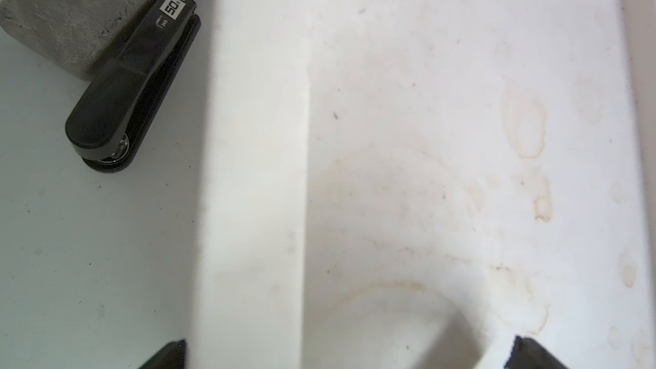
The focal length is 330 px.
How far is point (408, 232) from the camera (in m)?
0.098
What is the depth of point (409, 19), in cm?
10.0
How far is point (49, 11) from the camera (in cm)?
24.2
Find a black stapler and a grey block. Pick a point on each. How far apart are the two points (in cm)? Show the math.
Black stapler: pixel (109, 120), depth ≈ 22.7 cm
Grey block: pixel (73, 10), depth ≈ 24.8 cm
Difference across the image ≈ 9.1 cm
Depth difference = 24.8 - 22.7 = 2.1 cm
Total distance = √(difference across the image² + depth difference²) = √(9.1² + 2.1²) = 9.3 cm
